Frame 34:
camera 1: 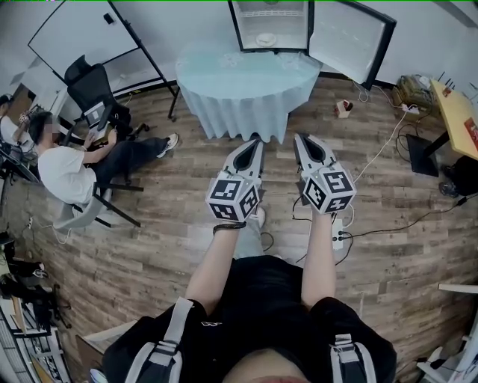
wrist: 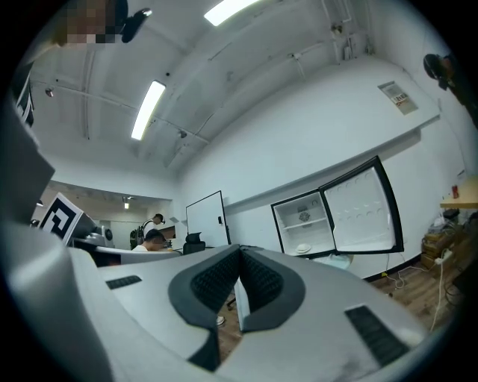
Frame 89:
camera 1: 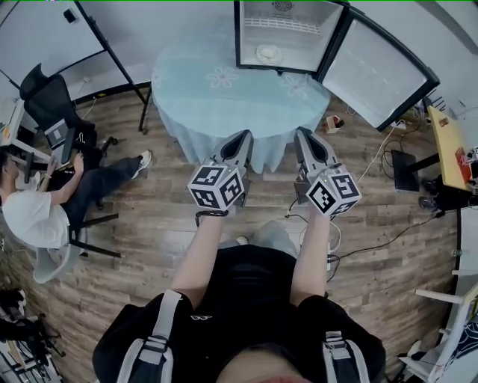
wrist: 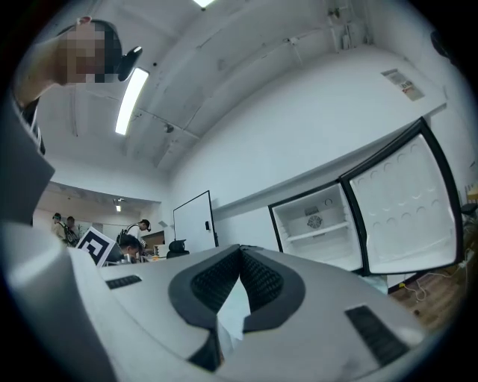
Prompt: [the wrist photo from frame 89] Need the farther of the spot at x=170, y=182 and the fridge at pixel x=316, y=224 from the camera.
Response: The spot at x=170, y=182

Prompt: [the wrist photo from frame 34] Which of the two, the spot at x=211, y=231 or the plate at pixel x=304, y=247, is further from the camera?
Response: The spot at x=211, y=231

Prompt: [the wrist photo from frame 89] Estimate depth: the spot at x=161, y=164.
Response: 2.77 m

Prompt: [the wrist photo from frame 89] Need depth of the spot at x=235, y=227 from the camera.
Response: 1.48 m

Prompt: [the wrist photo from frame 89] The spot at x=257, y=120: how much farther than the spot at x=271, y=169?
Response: 0.22 m

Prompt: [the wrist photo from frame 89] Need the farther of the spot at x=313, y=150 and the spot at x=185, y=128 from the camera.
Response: The spot at x=185, y=128

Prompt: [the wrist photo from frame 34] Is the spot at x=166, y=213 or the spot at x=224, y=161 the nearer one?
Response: The spot at x=224, y=161

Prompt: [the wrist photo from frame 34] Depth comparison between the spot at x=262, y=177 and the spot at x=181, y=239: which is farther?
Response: The spot at x=181, y=239

